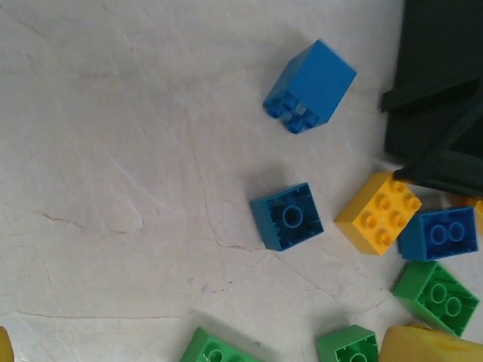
Q1. If a laser pointer held at the small blue brick at [286, 216] put its dot on the yellow brick at [384, 206], in which direction across the image was it shining, right or left?
A1. right

Q2. If you index the photo as a matrix with rows counted from the top, does the larger blue brick at [303, 99] sit in a later row than the small blue brick at [286, 216]?
A2. no

Q3. If someone pokes the right side of the larger blue brick at [303, 99] from the camera's perspective, does it slide closer or farther with respect to the yellow brick at [384, 206]?
A3. farther

Q4. If objects in the photo were listed from top to bottom, which of the larger blue brick at [303, 99] or the small blue brick at [286, 216] would come earlier?
A4. the larger blue brick

Q5. Fill the blank with left or right so the sentence is incorrect for the camera view: 'The gripper is not to the ___ of the larger blue brick at [303, 99].'
A5. left

